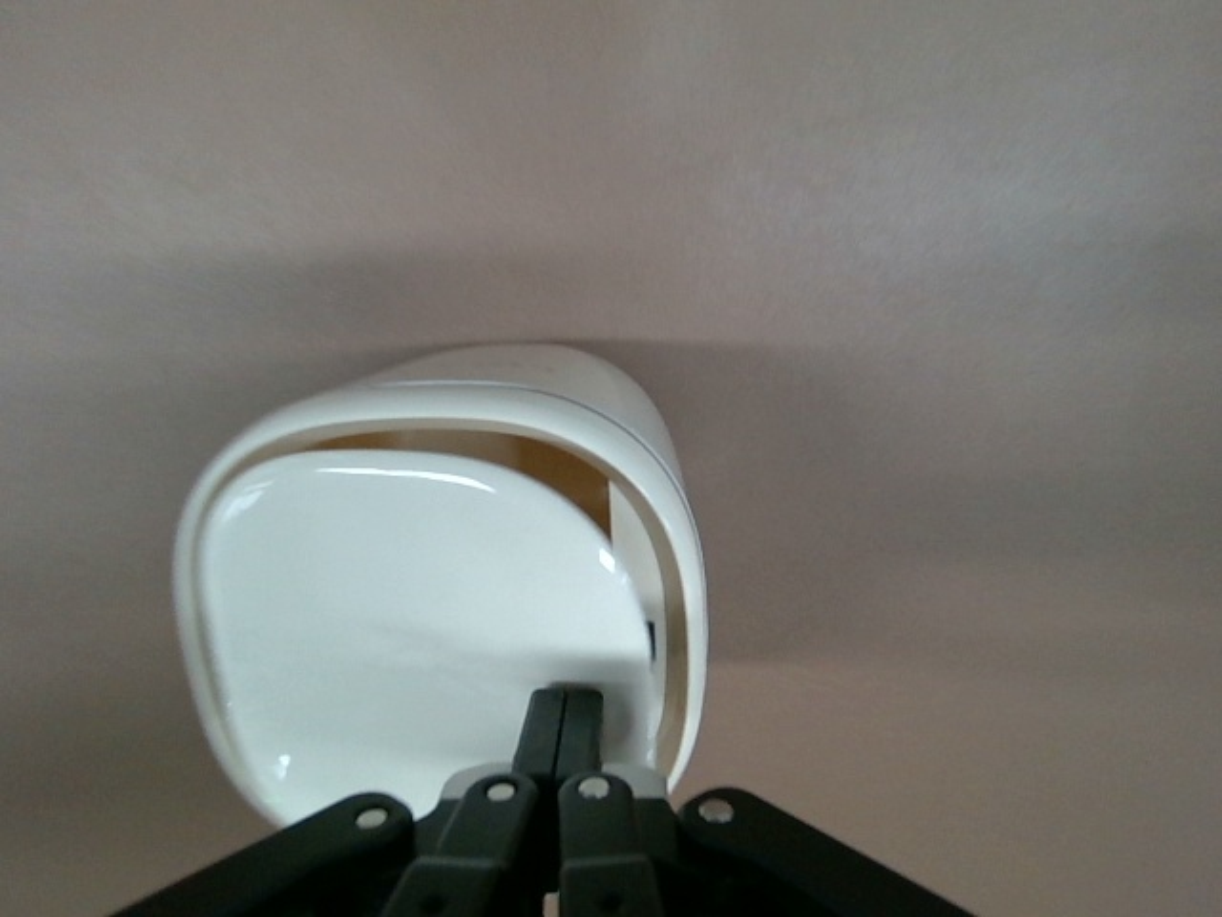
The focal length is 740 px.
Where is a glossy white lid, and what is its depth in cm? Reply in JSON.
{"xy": [392, 593], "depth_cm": 17.3}
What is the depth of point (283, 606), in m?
0.173
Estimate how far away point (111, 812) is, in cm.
37.3
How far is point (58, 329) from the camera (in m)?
0.302
